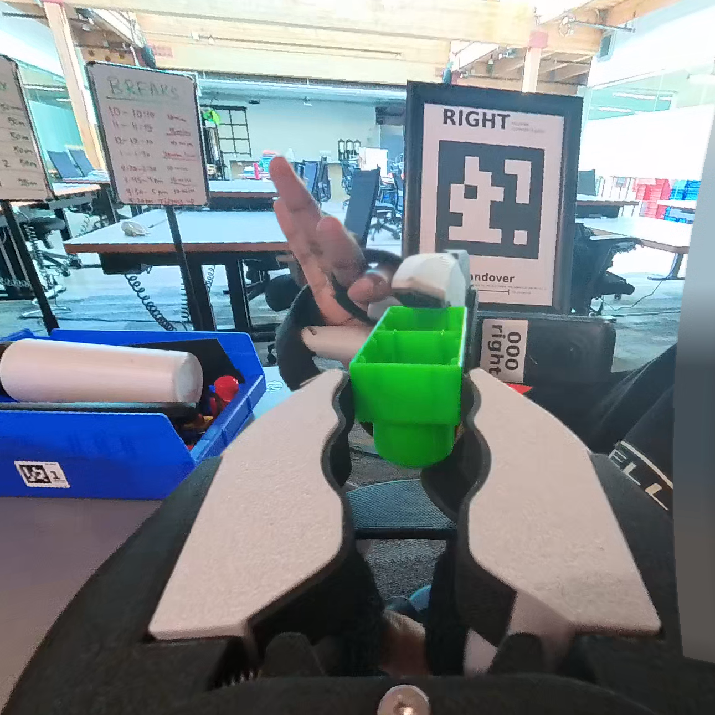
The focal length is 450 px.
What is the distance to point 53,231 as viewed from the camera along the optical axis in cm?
482.2

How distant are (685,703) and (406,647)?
29.9 cm

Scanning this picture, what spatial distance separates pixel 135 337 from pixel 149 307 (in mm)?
1882

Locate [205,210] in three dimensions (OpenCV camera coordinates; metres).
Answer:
(-0.852, -0.823, 2.854)

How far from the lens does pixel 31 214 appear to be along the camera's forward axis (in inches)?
158.06

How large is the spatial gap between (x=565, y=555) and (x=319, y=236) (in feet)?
0.576

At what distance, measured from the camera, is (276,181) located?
0.214 metres

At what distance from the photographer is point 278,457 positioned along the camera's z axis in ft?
0.306

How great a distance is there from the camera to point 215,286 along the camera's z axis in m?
4.304

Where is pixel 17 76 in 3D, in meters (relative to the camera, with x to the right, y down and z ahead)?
(-0.821, -0.675, 1.309)

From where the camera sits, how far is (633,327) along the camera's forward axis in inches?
119.57

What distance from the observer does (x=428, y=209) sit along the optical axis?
0.634m

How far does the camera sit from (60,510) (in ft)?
1.433

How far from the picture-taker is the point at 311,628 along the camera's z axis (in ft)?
0.218

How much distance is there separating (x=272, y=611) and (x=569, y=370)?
23.8 centimetres

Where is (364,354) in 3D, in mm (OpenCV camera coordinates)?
(3, 0, 136)
